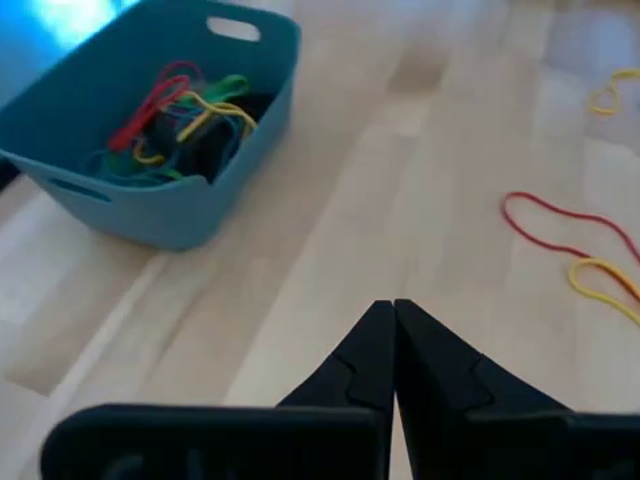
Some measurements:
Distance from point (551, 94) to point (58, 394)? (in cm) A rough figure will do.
47
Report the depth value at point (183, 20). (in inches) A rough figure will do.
15
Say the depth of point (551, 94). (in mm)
416
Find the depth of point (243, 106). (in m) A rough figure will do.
0.37
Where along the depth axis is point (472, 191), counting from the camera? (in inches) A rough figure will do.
13
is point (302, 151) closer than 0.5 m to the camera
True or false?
True.
